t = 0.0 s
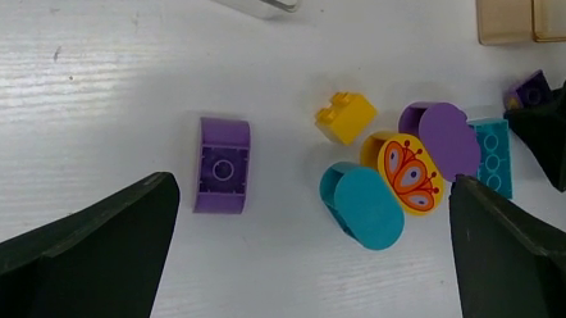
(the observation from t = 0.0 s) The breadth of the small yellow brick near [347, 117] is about 3.6 centimetres.
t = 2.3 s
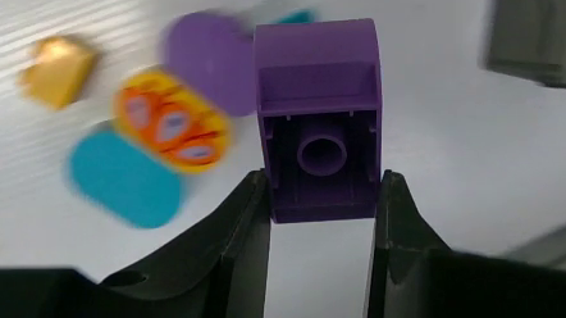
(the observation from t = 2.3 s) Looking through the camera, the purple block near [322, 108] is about 12.3 centimetres away.
